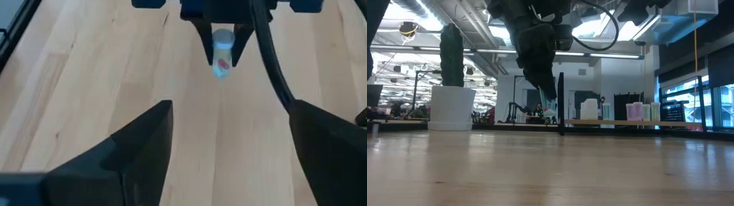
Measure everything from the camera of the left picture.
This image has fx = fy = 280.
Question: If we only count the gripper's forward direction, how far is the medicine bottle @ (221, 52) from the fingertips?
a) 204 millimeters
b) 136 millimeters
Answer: a

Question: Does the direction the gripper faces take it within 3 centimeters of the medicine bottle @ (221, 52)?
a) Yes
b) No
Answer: b

